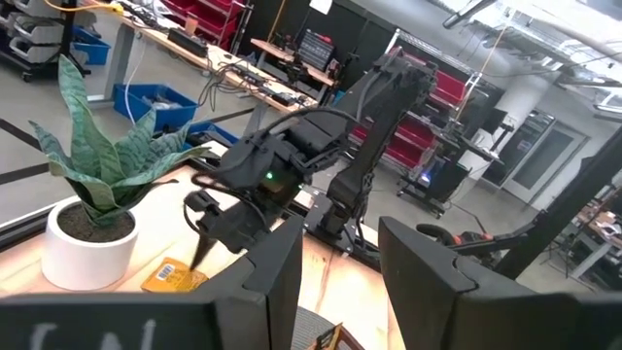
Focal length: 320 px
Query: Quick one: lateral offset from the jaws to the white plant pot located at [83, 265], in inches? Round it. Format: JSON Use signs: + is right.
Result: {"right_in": -11}
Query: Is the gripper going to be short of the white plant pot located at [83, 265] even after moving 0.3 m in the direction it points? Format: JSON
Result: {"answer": false}
